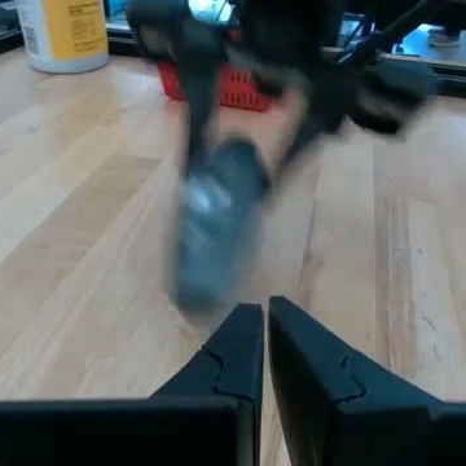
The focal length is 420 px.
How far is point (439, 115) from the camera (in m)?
0.486
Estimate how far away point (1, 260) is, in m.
0.269
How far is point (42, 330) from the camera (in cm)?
22.7
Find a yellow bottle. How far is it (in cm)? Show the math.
Location: (62, 23)
Endpoints: (23, 36), (106, 36)
Apparent size = 106 - 23 = 83 px
Physical size ≈ 10.4 cm
Distance = focal length × physical size / apparent size = 420 × 10.4 / 83 = 52.6 cm
